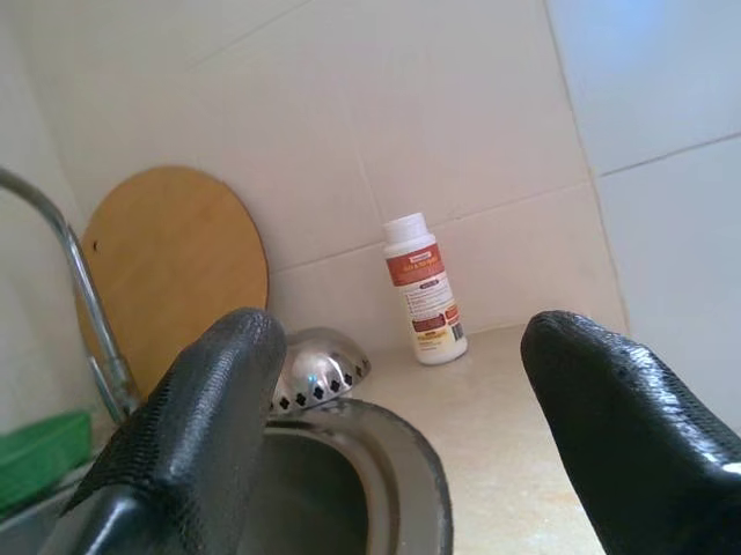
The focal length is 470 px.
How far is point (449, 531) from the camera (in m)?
0.213
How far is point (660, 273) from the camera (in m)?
0.411
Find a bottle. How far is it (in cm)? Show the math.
Location: (422, 288)
Opposite edges: (400, 217), (446, 362)
Span in the image = √((446 − 400)² + (362 − 217)²) = 152 px
Physical span ≈ 13.5 cm
Depth = focal length × physical span / span in the image = 470 × 13.5 / 152 = 41.7 cm
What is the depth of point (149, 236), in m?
0.574
